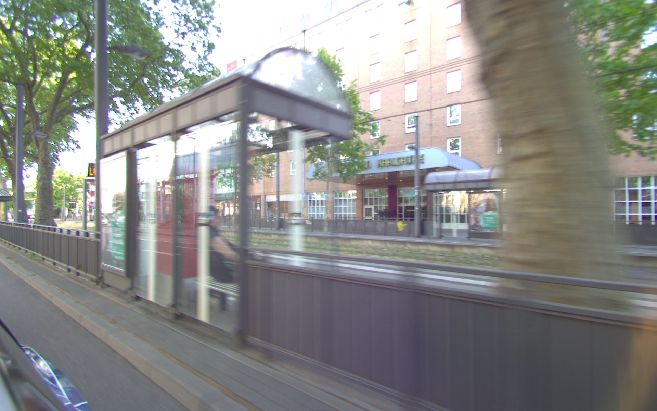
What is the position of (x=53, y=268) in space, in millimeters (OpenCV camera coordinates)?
(-6493, 1500, 8225)

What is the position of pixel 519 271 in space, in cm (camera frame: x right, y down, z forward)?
(518, 172, 901)

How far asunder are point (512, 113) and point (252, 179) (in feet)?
7.64

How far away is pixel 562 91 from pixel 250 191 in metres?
2.65

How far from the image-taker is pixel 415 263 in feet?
35.0

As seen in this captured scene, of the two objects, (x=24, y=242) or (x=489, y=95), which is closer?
(x=489, y=95)

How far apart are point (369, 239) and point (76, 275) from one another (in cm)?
1142

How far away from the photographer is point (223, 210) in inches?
156

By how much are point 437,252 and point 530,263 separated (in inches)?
140

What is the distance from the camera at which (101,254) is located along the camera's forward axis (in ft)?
18.7

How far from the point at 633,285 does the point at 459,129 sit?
23440 millimetres

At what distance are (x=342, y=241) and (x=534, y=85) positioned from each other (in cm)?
1472

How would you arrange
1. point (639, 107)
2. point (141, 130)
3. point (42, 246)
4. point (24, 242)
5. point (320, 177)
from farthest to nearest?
point (320, 177), point (639, 107), point (24, 242), point (42, 246), point (141, 130)

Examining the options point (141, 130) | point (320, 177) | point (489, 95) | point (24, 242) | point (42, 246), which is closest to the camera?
point (489, 95)

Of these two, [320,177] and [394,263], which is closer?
[394,263]

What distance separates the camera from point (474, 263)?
10439 millimetres

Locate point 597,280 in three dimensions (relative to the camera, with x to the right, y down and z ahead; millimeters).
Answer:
(6271, 1687, 7822)

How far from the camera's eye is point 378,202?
3360 cm

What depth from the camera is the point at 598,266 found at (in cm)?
936

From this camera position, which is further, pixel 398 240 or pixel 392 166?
pixel 392 166

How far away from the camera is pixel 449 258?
11.9 meters

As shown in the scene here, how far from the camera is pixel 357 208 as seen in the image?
34921mm

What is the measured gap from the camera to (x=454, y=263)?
34.6 feet
